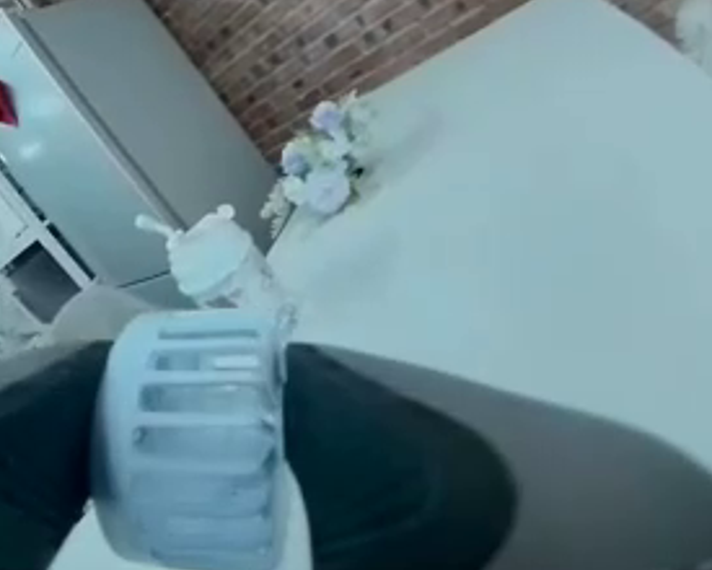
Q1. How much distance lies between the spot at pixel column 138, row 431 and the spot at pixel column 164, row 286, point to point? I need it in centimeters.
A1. around 113.6 cm

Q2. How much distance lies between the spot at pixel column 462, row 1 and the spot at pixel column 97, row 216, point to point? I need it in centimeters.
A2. around 122.8 cm

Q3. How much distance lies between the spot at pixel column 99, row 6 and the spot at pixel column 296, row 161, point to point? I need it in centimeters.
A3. around 90.8 cm

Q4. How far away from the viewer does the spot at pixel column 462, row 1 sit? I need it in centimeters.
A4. around 93.5 cm

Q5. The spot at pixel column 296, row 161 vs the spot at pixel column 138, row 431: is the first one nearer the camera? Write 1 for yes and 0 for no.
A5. 0

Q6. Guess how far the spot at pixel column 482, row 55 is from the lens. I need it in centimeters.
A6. around 74.2 cm

